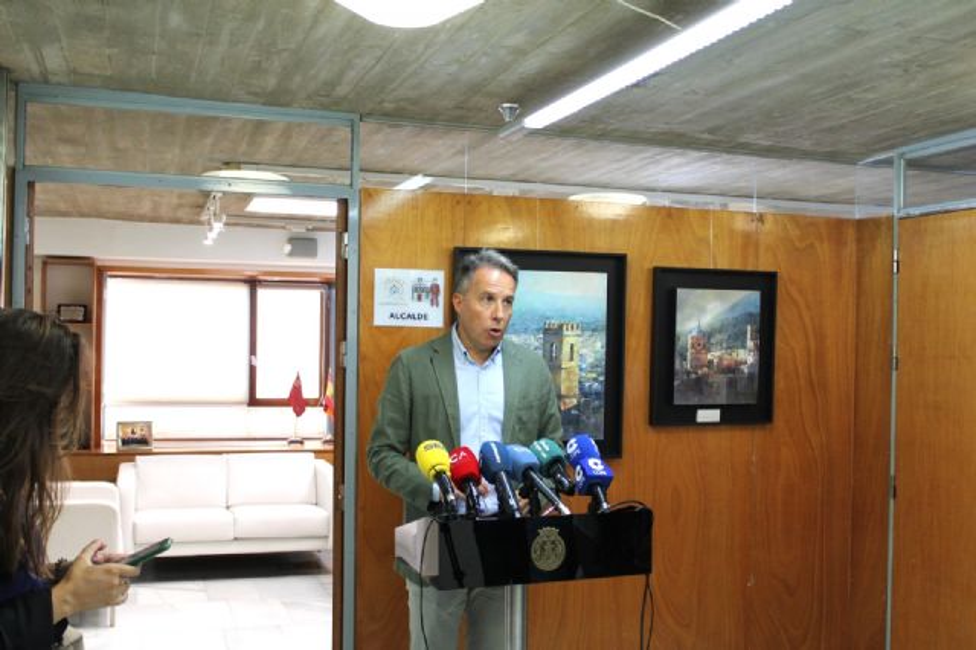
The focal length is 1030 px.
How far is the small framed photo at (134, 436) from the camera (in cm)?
842.2
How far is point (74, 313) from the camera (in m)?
9.844
